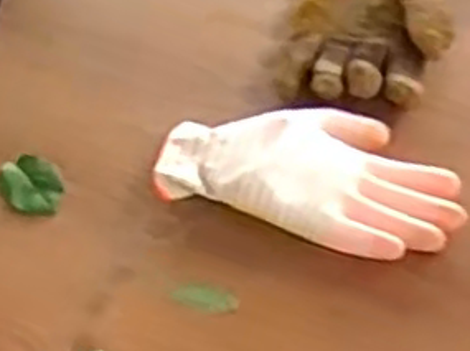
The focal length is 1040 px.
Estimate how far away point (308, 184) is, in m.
0.71
